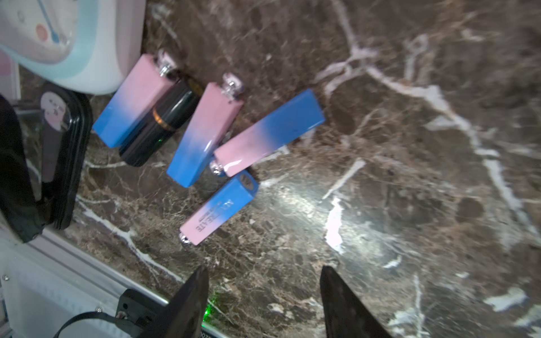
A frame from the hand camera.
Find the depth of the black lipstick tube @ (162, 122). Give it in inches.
4.9 in
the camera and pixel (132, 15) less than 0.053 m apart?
Nope
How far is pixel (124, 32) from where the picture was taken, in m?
0.109 m
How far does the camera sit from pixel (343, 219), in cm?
14.2 cm
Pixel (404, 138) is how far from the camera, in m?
0.116 m
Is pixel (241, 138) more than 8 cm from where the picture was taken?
Yep
